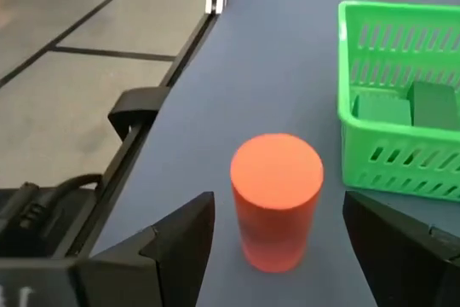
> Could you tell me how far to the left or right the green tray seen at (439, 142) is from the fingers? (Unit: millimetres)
Roughly 59 millimetres right for the green tray seen at (439, 142).
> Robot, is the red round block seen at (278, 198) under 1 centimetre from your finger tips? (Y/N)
N
